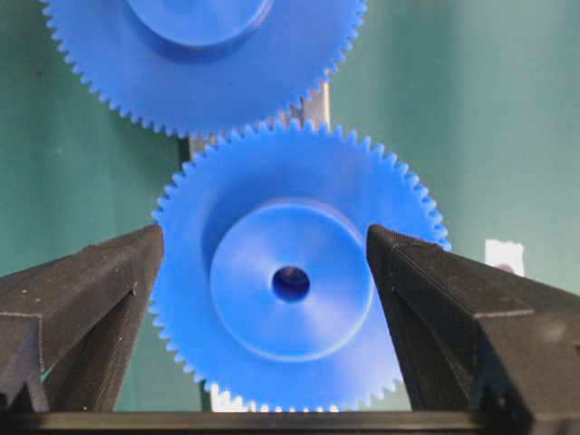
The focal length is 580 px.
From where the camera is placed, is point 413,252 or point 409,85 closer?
point 413,252

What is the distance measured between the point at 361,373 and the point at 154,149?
0.143 meters

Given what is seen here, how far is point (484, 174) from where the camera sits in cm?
26.3

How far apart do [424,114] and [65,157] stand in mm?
170

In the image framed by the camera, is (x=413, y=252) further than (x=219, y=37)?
No

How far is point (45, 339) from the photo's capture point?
10.2cm

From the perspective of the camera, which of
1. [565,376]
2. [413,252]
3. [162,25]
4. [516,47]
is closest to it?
[565,376]

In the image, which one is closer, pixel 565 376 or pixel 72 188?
pixel 565 376

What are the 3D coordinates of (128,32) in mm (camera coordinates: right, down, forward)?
(-54, -65, 205)

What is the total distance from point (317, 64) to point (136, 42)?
0.065 m

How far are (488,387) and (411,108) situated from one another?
193 millimetres

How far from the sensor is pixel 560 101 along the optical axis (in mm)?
258

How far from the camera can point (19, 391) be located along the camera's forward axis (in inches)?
3.70

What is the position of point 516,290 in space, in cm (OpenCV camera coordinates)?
(4.3, 1.4, 10.4)

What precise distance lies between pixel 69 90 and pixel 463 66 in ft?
0.602

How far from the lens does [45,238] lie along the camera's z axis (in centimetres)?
27.9

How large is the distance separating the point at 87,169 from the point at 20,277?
0.165 m

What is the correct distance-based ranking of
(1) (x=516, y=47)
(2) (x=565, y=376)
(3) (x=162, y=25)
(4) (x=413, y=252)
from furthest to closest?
(1) (x=516, y=47) → (3) (x=162, y=25) → (4) (x=413, y=252) → (2) (x=565, y=376)

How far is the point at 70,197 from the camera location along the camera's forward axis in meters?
0.277

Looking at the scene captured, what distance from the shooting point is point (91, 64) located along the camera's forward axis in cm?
20.8

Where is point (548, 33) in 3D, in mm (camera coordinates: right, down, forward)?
(120, -80, 256)

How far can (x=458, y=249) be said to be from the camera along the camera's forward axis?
26.6cm

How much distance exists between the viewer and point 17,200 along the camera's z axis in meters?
0.277
